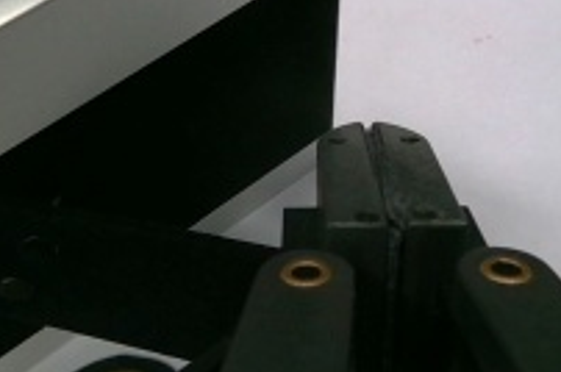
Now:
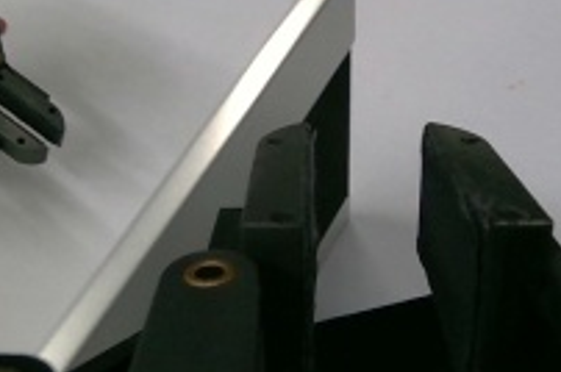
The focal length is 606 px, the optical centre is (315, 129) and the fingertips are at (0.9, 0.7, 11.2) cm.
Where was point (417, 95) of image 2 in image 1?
[381, 37]
